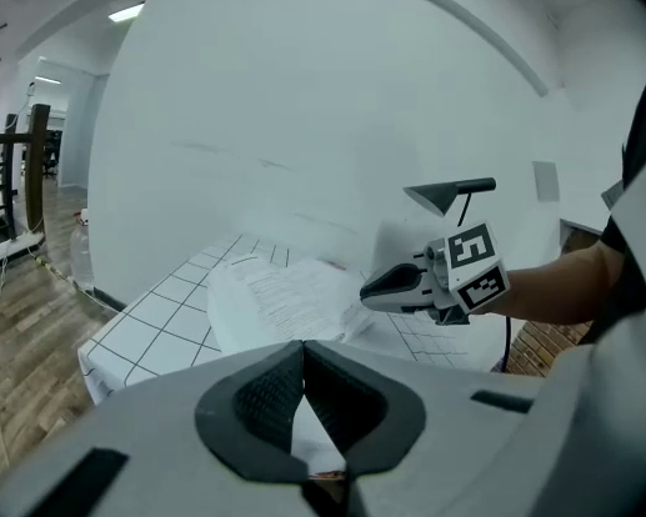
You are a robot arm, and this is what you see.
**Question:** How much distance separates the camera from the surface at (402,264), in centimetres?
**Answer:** 28.8 centimetres.

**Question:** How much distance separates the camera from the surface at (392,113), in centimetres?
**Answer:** 59.4 centimetres.

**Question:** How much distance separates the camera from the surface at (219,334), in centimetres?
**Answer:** 26.6 centimetres.

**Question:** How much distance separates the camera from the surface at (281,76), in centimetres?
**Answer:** 50.6 centimetres.

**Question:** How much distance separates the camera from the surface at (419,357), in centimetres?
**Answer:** 39.8 centimetres.

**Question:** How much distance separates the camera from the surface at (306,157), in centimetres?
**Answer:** 62.9 centimetres.

